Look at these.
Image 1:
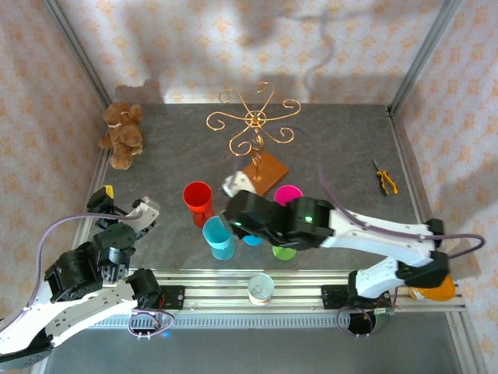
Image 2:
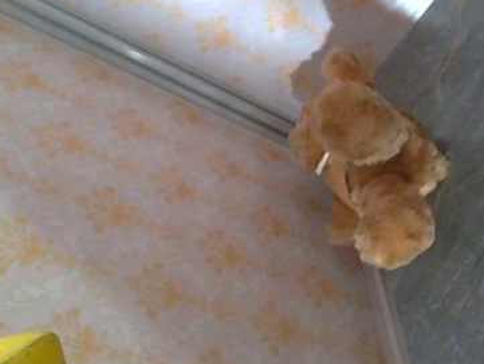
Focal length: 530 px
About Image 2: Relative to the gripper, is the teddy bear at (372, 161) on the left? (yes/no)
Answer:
no
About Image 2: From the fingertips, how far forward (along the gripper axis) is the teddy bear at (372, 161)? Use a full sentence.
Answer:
The forward distance from the fingertips along the approach axis to the teddy bear at (372, 161) is 34.7 centimetres.
